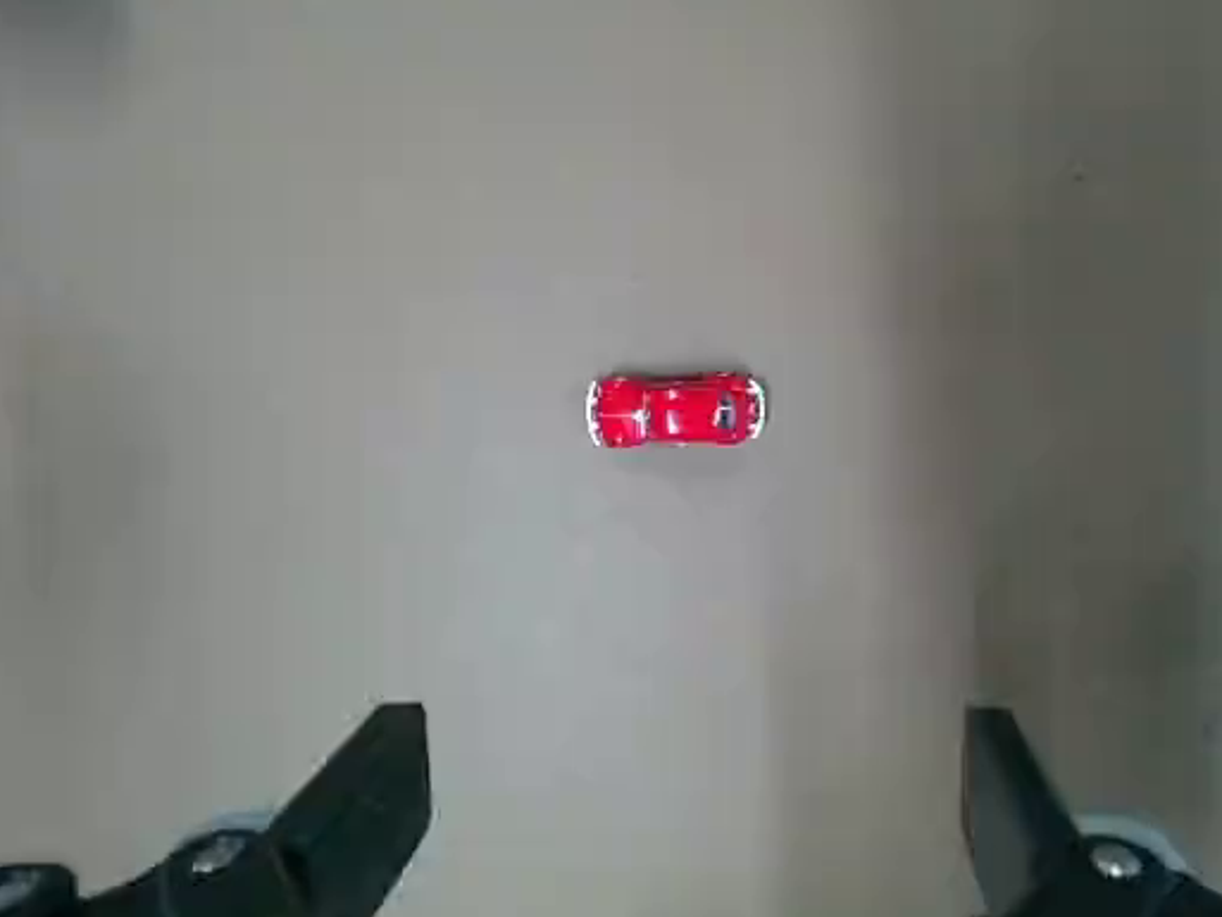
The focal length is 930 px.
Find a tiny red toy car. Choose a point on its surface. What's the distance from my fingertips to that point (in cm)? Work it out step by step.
Where the fingertips would meet: pixel (700, 722), depth ≈ 15.6 cm
Tiny red toy car: pixel (706, 408), depth ≈ 60.2 cm
Forward = object depth − fingertip depth = 60.2 − 15.6 = 44.6 cm
Right of the fingertips ≈ -2.0 cm
Down from the fingertips ≈ -6.0 cm
Distance = √(forward² + right² + down²) = √(44.6² + (-2.0)² + (-6.0)²) = 45.0 cm
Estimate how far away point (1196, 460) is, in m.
0.634
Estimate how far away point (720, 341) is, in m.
0.626
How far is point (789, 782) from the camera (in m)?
0.664
